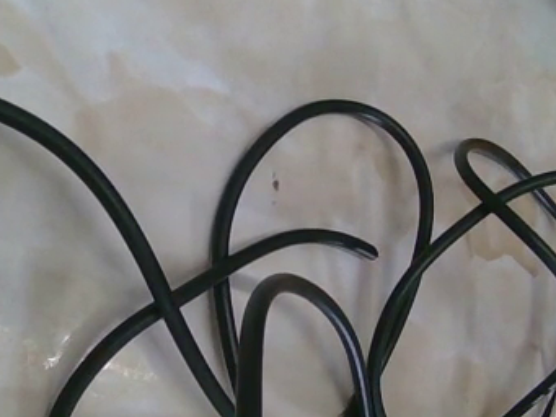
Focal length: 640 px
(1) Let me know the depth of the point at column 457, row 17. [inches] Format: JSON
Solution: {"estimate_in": 7.2}
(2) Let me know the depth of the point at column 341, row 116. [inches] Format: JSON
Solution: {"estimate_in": 5.9}
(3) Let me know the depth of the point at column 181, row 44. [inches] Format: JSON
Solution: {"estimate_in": 4.8}
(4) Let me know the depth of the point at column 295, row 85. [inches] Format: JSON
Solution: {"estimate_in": 5.6}
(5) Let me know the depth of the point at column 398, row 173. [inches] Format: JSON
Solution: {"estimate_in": 6.4}
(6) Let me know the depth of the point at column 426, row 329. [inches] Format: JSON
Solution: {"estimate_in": 6.5}
